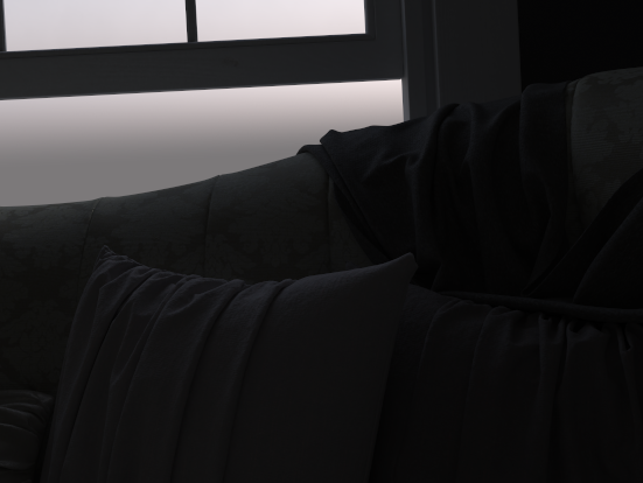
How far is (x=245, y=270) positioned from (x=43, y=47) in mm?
919

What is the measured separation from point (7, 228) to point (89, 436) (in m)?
0.51

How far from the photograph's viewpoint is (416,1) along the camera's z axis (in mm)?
2230

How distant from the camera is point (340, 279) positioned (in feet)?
4.48

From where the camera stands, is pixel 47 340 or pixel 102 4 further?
pixel 102 4

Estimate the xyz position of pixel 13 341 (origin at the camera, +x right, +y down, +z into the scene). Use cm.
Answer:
(-49, 16, 165)

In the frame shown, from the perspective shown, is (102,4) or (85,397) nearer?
(85,397)

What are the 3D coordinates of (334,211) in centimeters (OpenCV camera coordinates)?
(2, -5, 168)

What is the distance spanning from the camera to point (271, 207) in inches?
67.6

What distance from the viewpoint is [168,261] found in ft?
5.54

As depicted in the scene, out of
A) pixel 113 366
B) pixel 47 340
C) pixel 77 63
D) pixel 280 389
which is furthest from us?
pixel 77 63

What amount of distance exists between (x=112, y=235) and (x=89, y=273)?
82mm

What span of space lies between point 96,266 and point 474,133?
2.06 ft

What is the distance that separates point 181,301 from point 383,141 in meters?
0.50

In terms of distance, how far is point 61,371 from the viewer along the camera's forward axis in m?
1.55

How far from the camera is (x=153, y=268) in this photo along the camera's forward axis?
154 centimetres

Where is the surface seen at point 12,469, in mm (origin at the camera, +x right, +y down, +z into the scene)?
(-448, 330, 1502)

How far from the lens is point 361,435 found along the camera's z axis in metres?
1.33

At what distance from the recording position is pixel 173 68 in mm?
2264

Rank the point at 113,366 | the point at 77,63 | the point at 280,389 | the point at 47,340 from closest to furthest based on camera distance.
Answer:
the point at 280,389 < the point at 113,366 < the point at 47,340 < the point at 77,63

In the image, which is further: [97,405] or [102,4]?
[102,4]

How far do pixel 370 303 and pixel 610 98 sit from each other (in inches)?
21.0

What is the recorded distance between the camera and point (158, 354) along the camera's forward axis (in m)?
1.37
